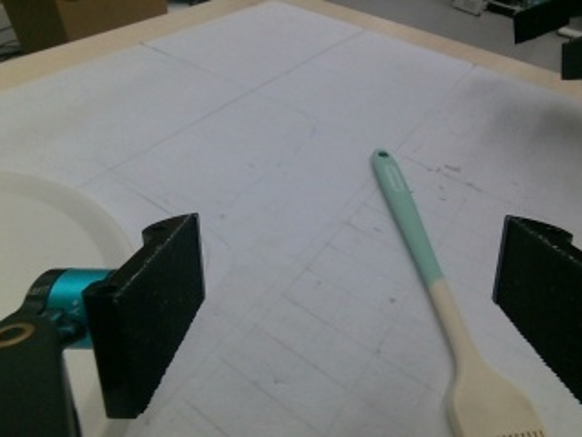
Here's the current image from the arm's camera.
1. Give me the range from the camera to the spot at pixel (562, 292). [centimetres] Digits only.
7.6
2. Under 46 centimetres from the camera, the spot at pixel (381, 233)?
yes
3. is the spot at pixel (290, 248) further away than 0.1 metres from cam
yes
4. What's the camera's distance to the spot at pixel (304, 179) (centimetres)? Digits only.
24.2
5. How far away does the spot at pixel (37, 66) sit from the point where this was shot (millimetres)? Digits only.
333
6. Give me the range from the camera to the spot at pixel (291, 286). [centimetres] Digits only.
18.5
